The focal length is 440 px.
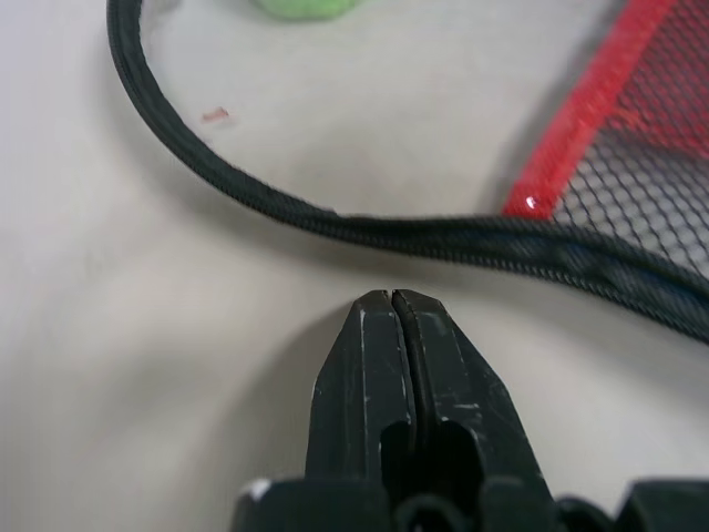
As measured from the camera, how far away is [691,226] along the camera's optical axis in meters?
0.102

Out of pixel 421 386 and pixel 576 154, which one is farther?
pixel 576 154

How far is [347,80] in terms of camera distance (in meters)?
0.135

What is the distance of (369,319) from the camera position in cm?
7.6

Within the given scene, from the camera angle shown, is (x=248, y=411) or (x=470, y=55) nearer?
(x=248, y=411)

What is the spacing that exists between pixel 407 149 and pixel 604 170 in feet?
0.167

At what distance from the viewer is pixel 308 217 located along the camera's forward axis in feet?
0.322

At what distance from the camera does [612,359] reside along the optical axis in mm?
95

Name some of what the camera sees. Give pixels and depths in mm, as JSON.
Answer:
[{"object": "case", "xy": [366, 226], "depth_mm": 97}]

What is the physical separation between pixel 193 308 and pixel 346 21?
109 millimetres

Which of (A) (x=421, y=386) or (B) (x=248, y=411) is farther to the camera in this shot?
(B) (x=248, y=411)

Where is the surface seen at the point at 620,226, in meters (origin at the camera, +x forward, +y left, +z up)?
(0.101, -0.063, 0.010)

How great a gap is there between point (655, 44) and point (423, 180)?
0.271 ft

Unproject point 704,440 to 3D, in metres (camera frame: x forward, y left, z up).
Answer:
(0.092, -0.075, -0.037)

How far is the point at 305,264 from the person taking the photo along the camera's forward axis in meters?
0.103

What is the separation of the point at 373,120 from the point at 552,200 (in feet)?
0.183

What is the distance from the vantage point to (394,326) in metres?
0.075

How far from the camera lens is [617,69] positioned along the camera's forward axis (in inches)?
4.88
